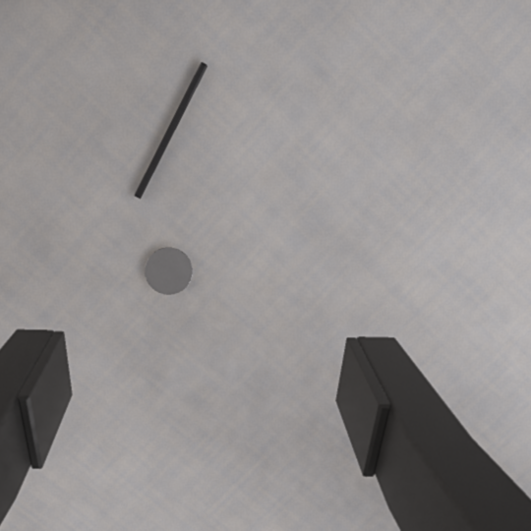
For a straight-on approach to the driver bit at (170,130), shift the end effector 0.016 m left and 0.034 m up.
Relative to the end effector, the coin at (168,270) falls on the left.
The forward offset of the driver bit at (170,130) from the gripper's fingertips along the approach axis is 0.122 m.
